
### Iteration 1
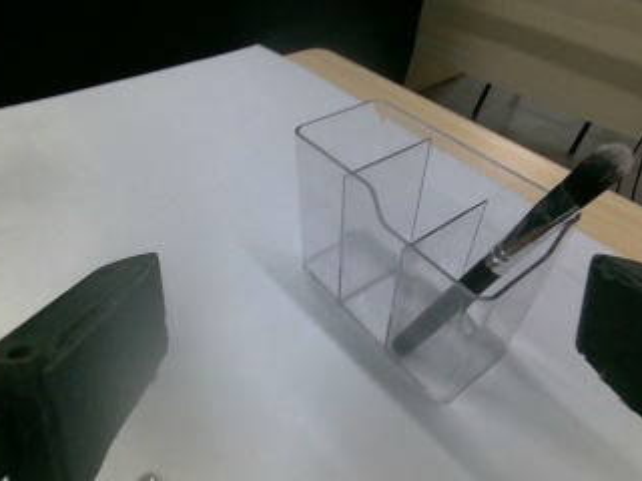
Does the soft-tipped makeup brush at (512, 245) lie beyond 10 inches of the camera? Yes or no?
No.
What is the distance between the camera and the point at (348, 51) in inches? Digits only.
45
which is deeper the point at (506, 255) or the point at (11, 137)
point at (11, 137)
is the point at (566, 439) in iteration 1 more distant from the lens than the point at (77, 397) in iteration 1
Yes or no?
Yes.

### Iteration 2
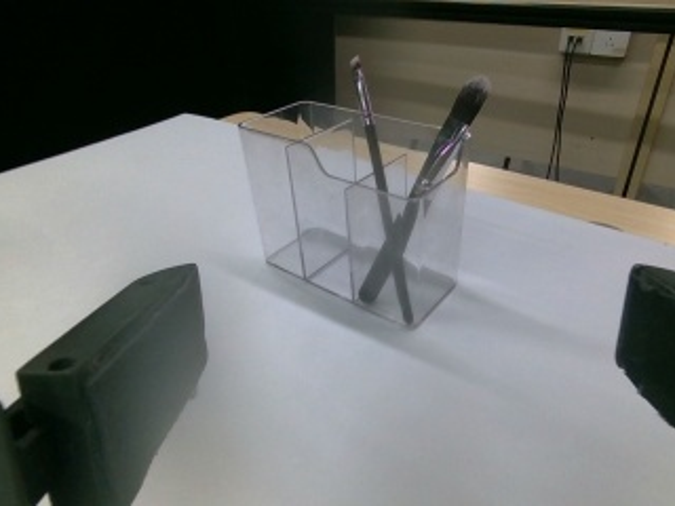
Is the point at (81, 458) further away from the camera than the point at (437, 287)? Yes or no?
No.
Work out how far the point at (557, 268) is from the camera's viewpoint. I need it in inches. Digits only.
12
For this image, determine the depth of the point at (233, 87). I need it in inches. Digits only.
44
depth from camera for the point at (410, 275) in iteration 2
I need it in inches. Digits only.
10
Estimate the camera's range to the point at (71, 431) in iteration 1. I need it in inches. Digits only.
2
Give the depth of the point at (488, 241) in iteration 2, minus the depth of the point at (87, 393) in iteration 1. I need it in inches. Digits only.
11
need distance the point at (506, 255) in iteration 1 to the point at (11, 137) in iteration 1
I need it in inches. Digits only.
17
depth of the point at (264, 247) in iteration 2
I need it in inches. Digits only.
13
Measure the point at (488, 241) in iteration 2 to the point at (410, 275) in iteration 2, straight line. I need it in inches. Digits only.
5
